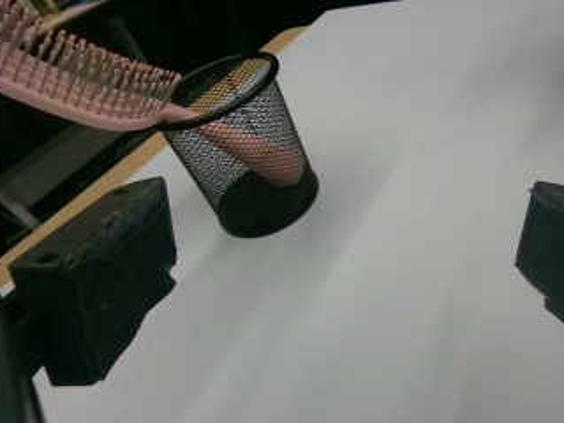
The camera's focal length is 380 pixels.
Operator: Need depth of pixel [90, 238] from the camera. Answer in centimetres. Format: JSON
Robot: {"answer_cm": 7.1}
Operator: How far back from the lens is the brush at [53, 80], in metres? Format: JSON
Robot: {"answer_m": 0.193}
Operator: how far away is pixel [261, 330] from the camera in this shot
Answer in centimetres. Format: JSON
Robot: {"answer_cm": 22.0}
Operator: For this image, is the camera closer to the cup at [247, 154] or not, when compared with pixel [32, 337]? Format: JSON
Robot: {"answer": false}
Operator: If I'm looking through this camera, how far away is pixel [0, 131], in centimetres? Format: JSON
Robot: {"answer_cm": 148.1}
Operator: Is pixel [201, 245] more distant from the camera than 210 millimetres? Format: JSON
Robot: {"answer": true}
